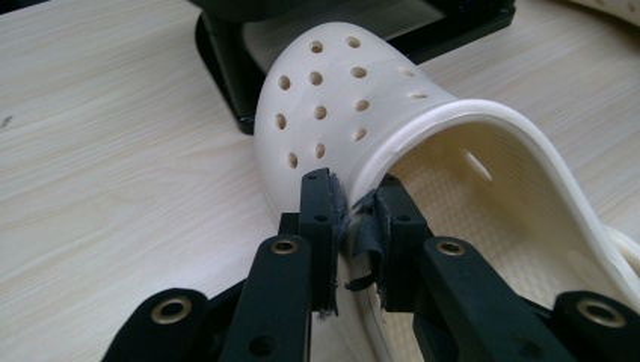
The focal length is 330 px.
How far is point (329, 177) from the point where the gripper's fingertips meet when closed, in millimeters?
11

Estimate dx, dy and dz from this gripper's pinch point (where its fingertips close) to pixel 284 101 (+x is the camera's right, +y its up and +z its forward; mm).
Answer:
(-29, 50, 67)

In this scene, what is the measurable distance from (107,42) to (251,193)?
0.26 meters

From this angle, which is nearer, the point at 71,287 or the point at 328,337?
the point at 328,337

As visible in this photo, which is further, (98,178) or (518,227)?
(98,178)

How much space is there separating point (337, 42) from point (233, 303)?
153 millimetres

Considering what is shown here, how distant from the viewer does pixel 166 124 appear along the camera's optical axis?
255mm

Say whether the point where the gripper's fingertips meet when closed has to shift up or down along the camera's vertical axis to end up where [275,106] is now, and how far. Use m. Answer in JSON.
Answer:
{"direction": "up", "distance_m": 0.048}

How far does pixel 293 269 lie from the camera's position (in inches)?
2.55

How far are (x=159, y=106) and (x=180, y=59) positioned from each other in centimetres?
6.4

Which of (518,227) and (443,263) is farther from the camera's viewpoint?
(518,227)

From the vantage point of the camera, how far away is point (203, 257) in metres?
0.19

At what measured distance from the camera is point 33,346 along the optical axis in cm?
16.7

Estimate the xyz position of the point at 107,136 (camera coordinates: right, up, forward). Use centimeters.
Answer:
(-16.4, 3.4, 25.3)

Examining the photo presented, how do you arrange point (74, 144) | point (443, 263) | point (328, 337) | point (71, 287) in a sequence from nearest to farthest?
point (443, 263), point (328, 337), point (71, 287), point (74, 144)

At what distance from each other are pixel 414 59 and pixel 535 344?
25.7cm

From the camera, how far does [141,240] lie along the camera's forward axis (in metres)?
0.20

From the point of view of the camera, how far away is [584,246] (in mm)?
136

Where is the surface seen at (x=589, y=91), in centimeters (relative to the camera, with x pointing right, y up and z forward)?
(20.5, 6.7, 24.4)

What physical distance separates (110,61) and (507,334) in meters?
0.38

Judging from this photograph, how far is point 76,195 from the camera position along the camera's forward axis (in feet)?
0.72

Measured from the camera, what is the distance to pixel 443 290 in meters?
0.06

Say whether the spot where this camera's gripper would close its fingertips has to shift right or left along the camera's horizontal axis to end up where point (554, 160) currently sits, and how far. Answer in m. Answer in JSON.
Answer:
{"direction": "right", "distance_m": 0.080}

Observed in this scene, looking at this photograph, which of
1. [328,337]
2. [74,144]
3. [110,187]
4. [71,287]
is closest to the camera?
[328,337]

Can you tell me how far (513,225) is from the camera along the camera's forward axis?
0.558 feet

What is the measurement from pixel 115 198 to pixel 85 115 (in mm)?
101

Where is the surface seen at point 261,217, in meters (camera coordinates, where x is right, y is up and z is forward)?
(-0.035, -0.023, 0.201)
